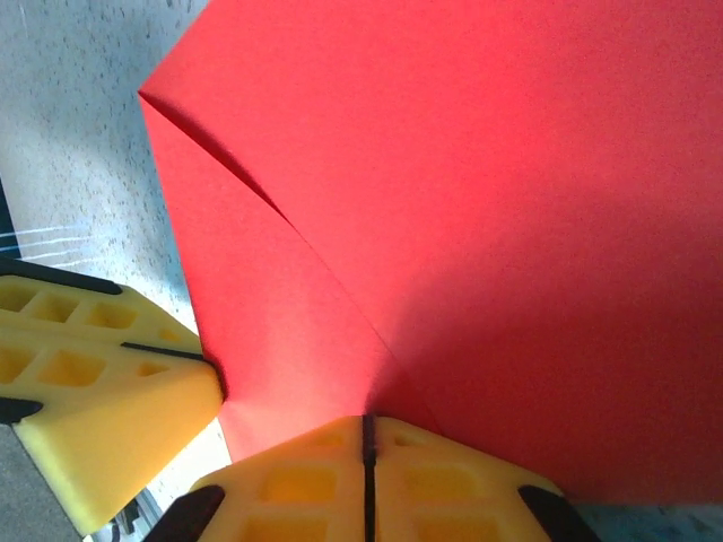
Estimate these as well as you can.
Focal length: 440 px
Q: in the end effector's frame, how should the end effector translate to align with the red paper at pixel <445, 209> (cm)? right by 1.1 cm / up by 5.2 cm
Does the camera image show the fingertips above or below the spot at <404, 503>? above
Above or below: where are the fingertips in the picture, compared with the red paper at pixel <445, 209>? below
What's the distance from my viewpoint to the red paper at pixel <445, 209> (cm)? 6.7 cm
